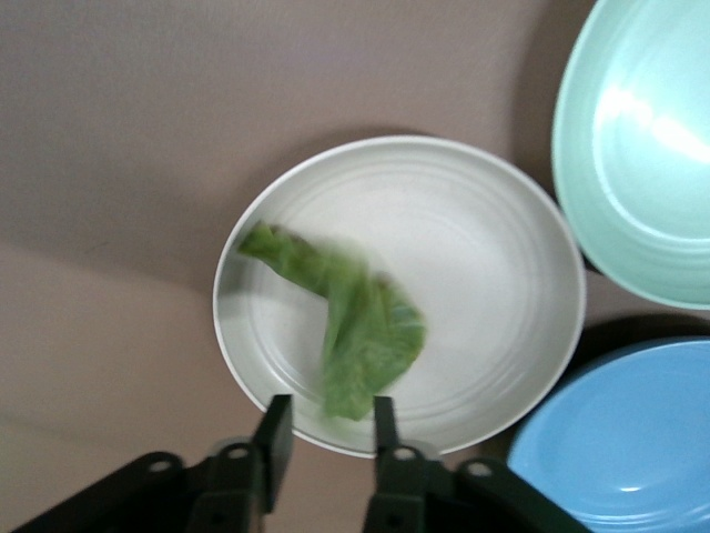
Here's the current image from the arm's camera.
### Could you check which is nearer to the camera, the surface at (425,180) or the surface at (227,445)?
surface at (227,445)

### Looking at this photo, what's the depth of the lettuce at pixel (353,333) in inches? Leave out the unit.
9.0

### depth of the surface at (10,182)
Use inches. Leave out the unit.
9.0

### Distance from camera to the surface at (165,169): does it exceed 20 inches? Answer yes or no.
No.

